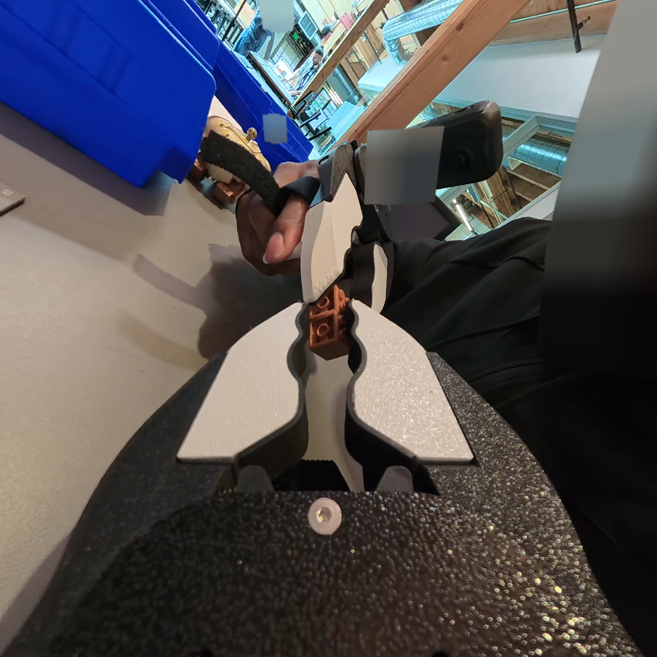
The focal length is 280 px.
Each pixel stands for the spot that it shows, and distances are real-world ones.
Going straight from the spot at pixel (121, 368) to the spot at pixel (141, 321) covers 0.033 m.
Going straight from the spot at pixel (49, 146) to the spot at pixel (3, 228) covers 0.087 m.
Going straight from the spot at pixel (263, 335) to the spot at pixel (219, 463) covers 0.048 m.
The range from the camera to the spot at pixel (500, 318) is 0.279 m.
